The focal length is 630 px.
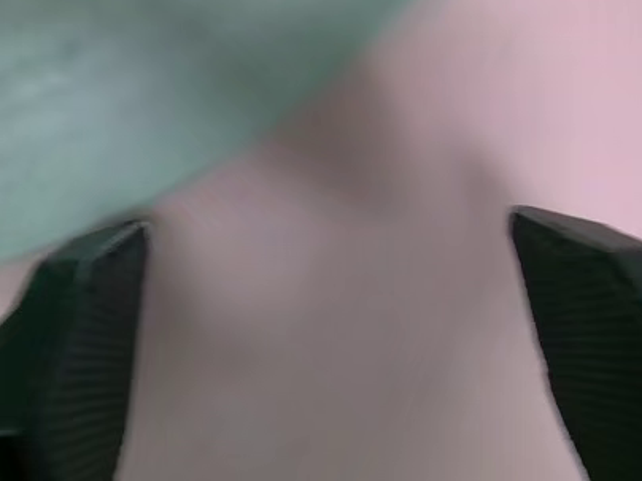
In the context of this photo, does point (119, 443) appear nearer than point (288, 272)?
Yes

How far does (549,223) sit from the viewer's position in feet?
0.312

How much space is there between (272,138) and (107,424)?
0.059 m

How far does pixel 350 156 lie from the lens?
0.392 feet

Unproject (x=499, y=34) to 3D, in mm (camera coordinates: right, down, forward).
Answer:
(36, -42, 129)

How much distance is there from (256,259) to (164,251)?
0.017 m

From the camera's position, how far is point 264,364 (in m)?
0.109

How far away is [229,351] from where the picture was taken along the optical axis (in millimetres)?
107

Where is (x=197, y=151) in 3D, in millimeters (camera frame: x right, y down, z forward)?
(-22, -16, 108)

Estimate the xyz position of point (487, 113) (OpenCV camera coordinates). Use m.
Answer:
(0.033, -0.026, 0.129)

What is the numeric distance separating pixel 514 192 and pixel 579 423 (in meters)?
0.055

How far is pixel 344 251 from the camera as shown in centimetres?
11.8

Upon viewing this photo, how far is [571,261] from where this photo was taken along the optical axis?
8.6 centimetres

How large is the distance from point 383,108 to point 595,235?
0.049 m

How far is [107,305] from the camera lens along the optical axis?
7.7cm

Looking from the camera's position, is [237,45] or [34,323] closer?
[34,323]

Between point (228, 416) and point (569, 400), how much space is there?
51 millimetres

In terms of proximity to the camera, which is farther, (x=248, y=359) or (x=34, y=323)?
(x=248, y=359)

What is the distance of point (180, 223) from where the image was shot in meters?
0.106

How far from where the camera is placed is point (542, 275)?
9.6 cm
